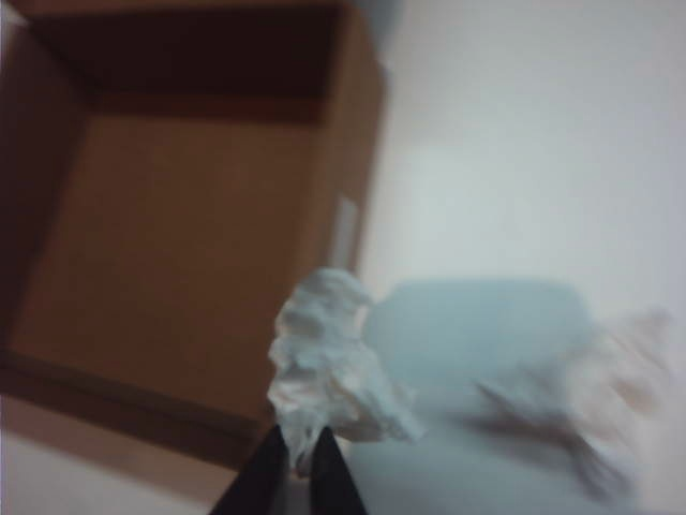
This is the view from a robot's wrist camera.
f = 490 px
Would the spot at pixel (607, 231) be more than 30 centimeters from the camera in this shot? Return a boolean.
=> false
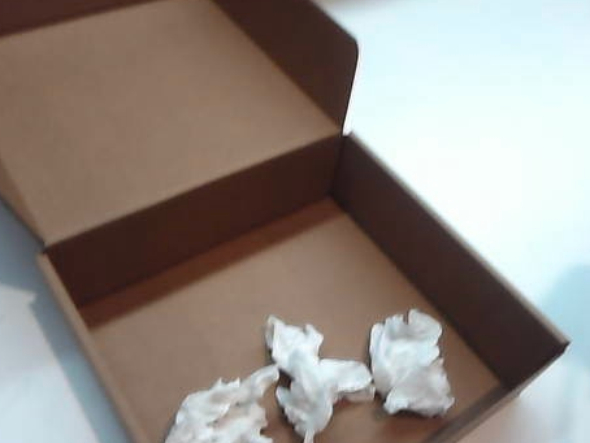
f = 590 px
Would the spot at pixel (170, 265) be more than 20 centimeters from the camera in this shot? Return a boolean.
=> true
